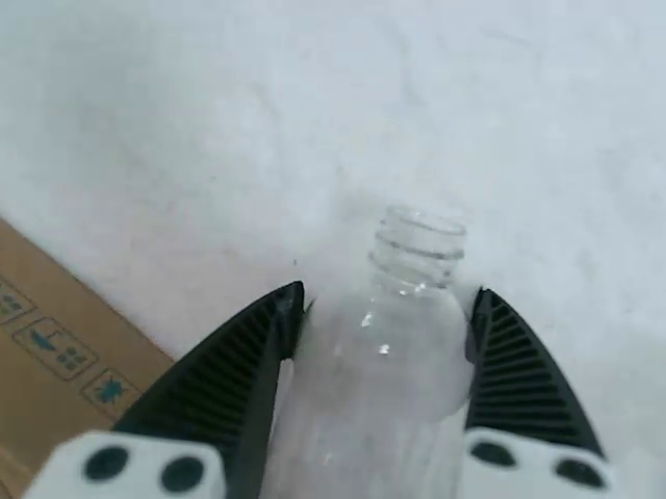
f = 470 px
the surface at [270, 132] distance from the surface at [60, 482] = 106mm.
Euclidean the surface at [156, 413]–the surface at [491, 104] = 112mm.
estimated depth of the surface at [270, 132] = 145mm.
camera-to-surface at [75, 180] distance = 163mm.
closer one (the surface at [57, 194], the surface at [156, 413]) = The surface at [156, 413].
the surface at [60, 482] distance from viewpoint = 68mm.
